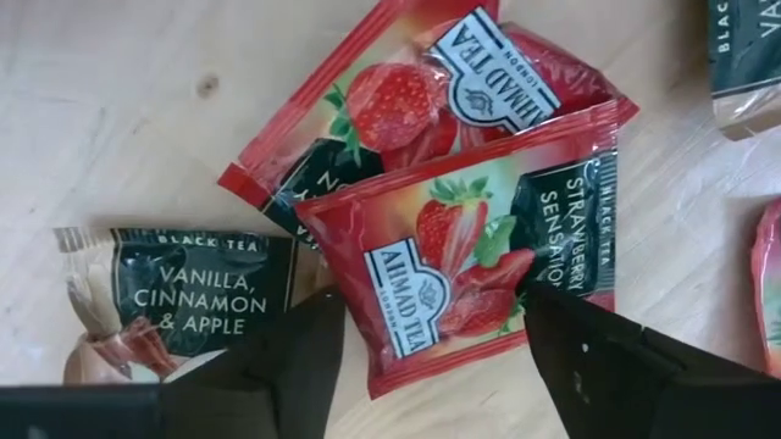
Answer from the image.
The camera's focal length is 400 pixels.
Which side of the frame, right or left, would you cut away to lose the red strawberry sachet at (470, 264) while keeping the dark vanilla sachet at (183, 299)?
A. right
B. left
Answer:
A.
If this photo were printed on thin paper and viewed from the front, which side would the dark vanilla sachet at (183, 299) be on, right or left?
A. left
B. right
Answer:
A.
